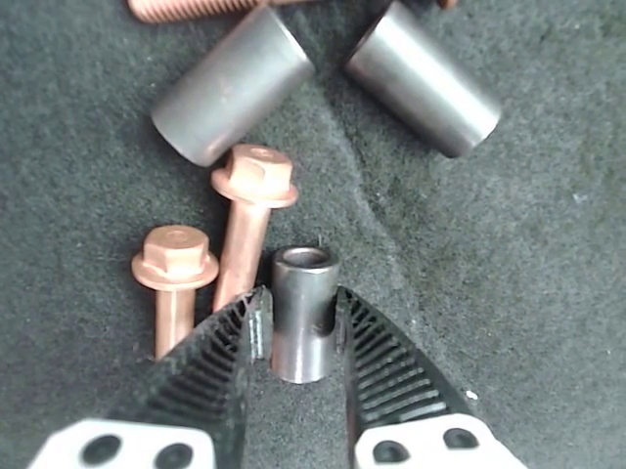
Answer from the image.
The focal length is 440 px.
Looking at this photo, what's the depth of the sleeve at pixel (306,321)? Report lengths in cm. 12.0cm
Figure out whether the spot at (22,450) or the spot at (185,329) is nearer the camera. the spot at (185,329)
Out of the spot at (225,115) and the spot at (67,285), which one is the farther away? the spot at (67,285)
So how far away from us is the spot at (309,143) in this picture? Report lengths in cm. 12.1cm
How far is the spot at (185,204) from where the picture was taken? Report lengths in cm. 12.6cm
